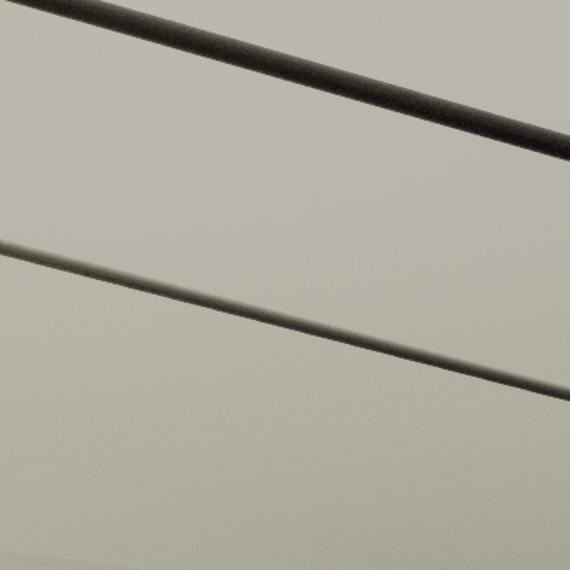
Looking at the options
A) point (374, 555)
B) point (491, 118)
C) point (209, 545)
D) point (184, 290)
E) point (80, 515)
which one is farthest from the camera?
point (374, 555)

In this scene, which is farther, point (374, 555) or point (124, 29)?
point (374, 555)

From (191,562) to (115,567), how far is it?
1478 centimetres

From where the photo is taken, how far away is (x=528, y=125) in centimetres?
119

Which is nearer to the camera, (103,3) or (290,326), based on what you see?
(103,3)

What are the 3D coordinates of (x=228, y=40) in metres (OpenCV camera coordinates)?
(-0.14, -0.60, 1.11)

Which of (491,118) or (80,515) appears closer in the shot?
(491,118)

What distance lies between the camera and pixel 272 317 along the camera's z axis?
89.2 inches

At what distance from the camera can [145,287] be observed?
7.22ft

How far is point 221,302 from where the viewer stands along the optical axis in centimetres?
223

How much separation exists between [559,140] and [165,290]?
1.68 metres

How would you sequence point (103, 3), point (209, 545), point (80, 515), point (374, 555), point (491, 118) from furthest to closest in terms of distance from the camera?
point (374, 555), point (80, 515), point (209, 545), point (491, 118), point (103, 3)
